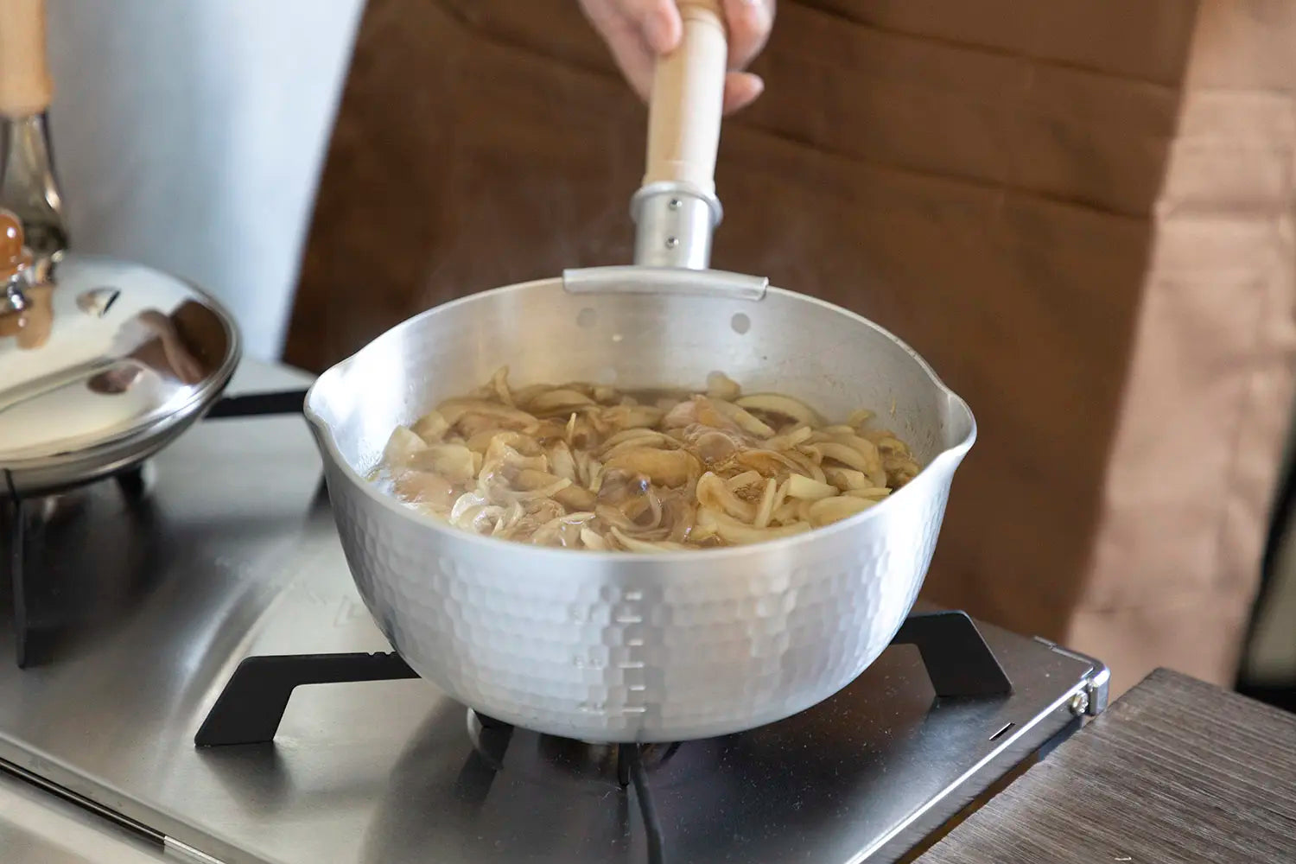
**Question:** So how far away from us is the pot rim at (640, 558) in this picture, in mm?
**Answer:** Depth: 556 millimetres.

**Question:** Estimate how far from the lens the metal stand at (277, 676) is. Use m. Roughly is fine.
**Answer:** Around 0.66 metres.

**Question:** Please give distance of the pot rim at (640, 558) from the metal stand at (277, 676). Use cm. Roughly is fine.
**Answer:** That's roughly 16 centimetres.

